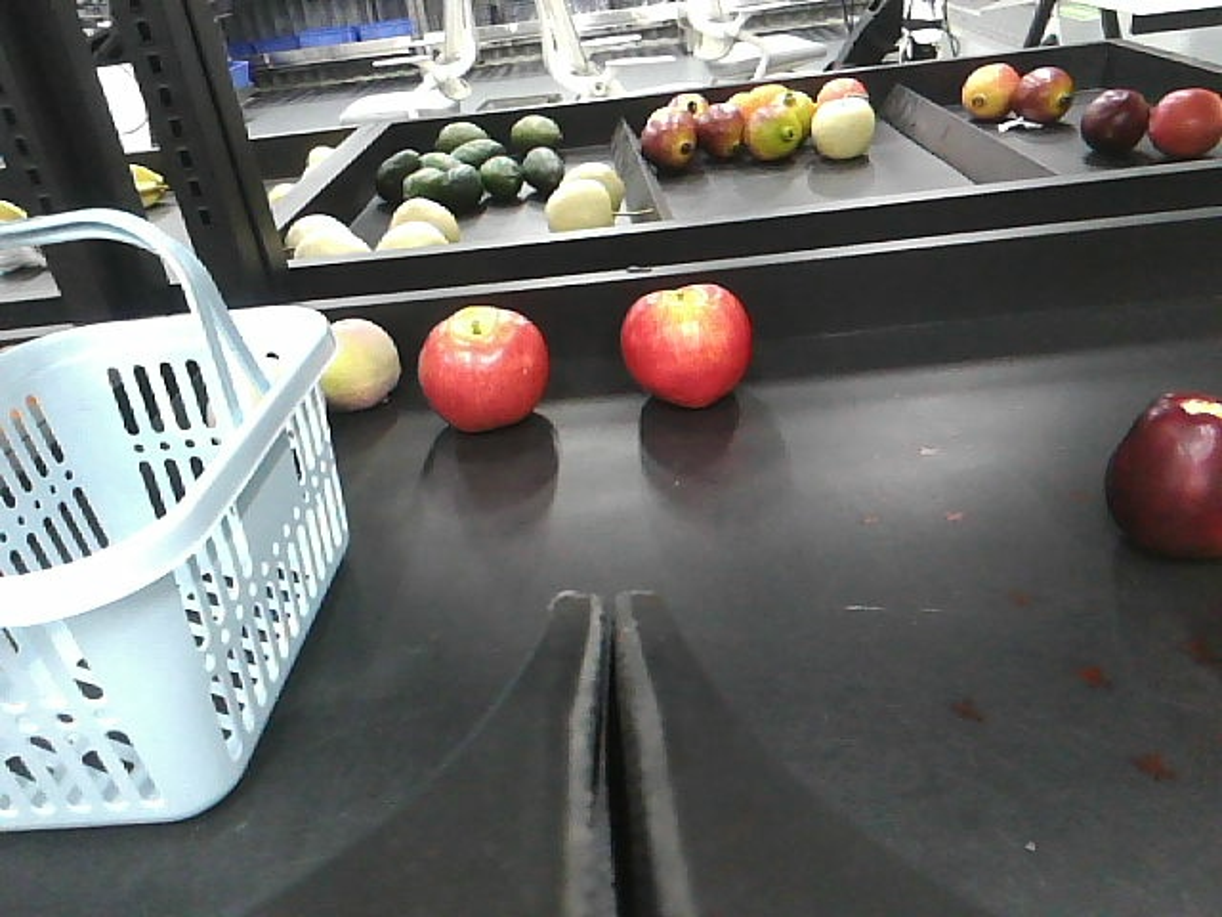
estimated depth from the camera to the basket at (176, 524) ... 35.9 centimeters
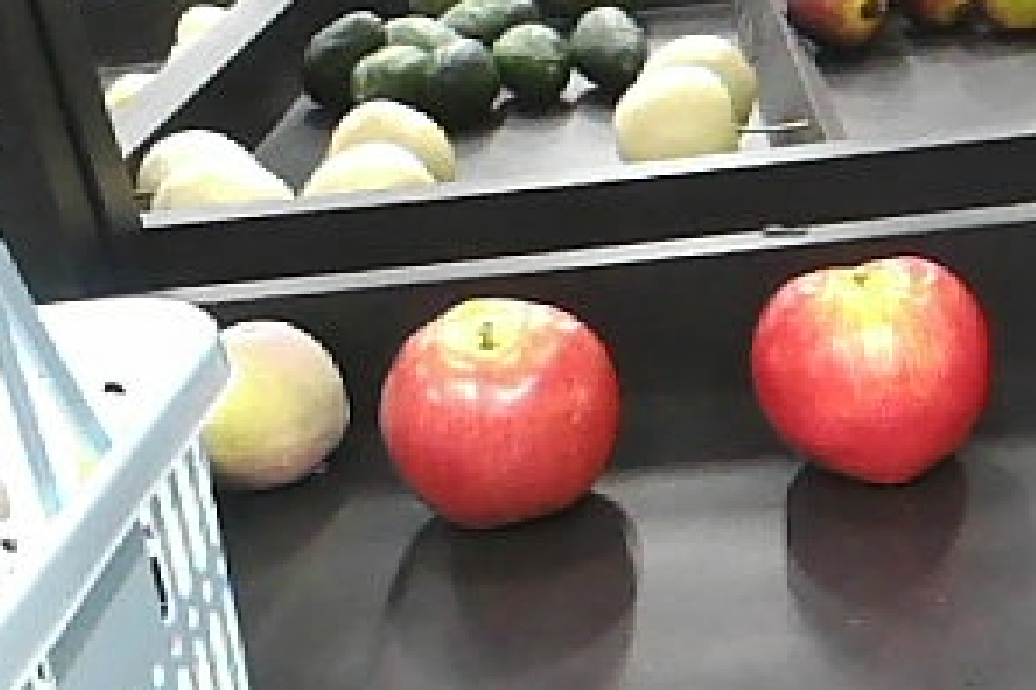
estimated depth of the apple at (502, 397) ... 68.5 centimeters
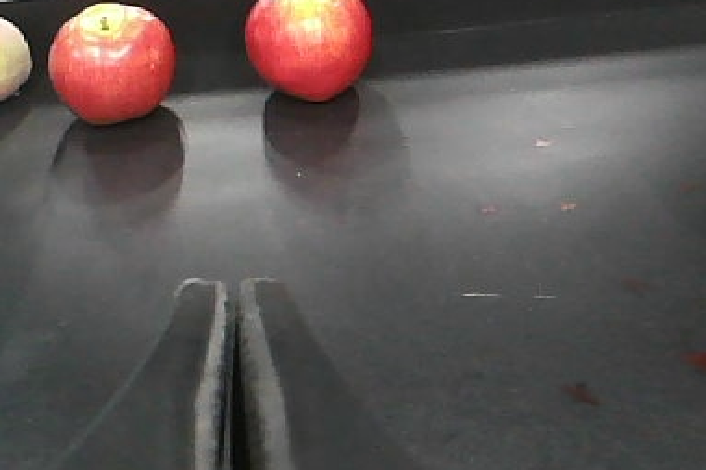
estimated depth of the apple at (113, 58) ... 68.5 centimeters
